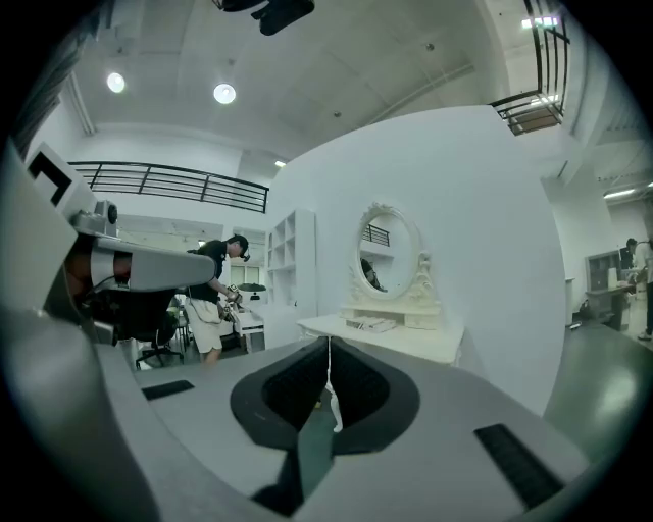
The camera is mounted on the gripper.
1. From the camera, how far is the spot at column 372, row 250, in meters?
The camera is 1.163 meters from the spot at column 372, row 250.
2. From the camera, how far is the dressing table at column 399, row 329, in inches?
Roughly 29.2 inches from the viewpoint.
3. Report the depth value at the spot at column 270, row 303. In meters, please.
It's about 2.133 meters away.
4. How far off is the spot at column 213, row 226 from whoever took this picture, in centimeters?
It's roughly 291.5 centimeters from the lens.
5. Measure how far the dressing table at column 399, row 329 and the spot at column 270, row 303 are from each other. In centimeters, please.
approx 187.0 centimeters
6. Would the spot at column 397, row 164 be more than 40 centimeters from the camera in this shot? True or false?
true
